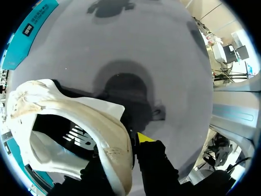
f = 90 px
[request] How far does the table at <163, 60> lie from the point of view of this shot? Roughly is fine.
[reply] 14 centimeters
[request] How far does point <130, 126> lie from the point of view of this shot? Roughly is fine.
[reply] 15 centimeters
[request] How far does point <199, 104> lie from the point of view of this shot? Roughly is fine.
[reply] 15 centimeters
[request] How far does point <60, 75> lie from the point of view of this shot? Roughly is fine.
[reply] 13 centimeters
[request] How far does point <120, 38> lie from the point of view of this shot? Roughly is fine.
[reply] 13 centimeters
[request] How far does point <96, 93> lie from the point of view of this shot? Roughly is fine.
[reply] 14 centimeters
